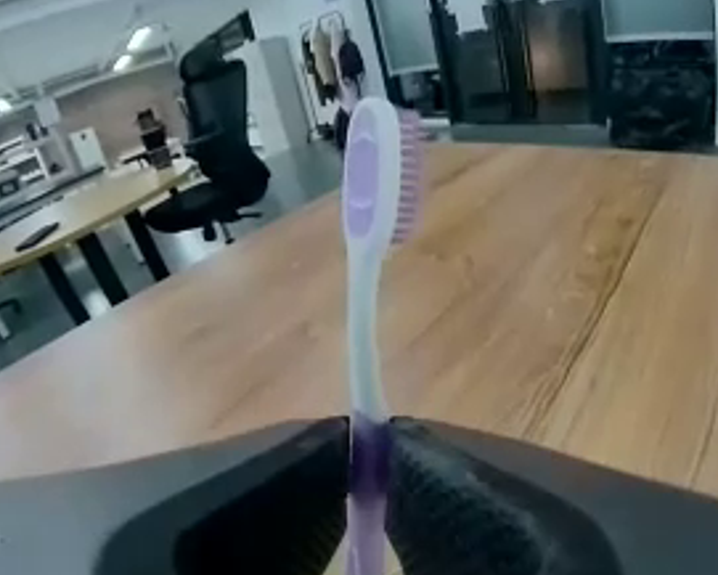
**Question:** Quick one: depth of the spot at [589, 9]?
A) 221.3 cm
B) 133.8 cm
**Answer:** A)

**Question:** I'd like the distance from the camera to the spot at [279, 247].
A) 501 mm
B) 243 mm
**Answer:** A)

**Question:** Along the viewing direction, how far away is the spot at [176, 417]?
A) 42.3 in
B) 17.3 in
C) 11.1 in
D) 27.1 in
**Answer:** C)

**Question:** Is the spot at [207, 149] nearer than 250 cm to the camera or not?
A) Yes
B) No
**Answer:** A)

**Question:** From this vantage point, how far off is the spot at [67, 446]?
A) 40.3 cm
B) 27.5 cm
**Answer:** B)

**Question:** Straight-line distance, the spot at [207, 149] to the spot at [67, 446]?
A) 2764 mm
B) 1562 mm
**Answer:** B)

